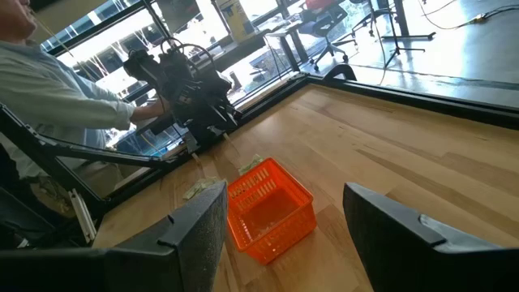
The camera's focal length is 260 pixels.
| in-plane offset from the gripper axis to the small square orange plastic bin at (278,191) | right by 0.6 inches, down by 7.0 inches |
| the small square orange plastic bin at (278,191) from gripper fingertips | 14.0 inches |
